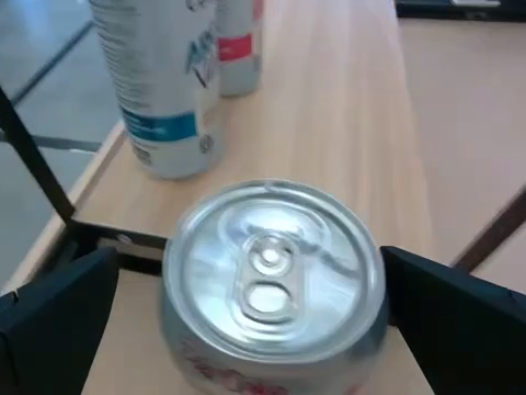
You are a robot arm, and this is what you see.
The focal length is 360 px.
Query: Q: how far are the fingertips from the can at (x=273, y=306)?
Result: 0.7 in
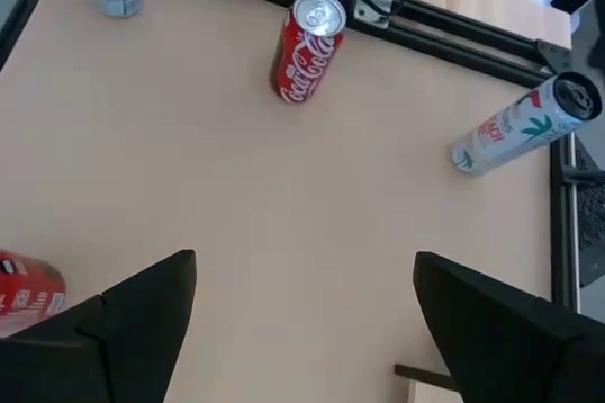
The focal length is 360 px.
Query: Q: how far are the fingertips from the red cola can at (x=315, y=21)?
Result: 12.5 in
